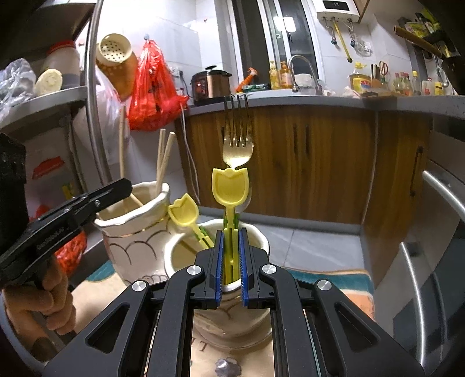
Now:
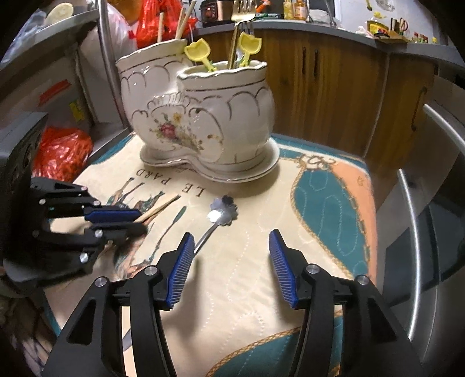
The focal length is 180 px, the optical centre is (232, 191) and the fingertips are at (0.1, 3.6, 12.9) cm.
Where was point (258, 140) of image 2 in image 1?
[252, 317]
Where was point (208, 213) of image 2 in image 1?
[214, 369]
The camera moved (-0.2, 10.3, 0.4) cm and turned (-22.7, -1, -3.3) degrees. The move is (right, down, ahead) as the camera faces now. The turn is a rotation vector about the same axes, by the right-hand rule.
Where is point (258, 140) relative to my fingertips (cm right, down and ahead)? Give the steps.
Match in image 1: (252, 317)
Lens distortion: too large to triangulate
Depth ≈ 15.7 cm
Right of the camera ≈ 2.4 cm
Down from the camera ≈ -4.7 cm
From the fingertips = (right, down, depth) - fingertips = (2.4, -4.7, 15.7) - (0.1, 3.6, 12.9) = (2.3, -8.3, 2.8) cm
Between the fingers? no
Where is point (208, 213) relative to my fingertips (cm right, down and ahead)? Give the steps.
Match in image 1: (214, 369)
Lens distortion: too large to triangulate
Depth ≈ 17.3 cm
Right of the camera = (x - centre x) × depth / focal length = (208 - 232) × 17.3 / 180 = -2.3 cm
Down from the camera = (y - centre y) × depth / focal length = (213 - 191) × 17.3 / 180 = 2.1 cm
From the fingertips = (right, down, depth) - fingertips = (-2.3, 2.1, 17.3) - (0.1, 3.6, 12.9) = (-2.4, -1.5, 4.4) cm
Between the fingers? no
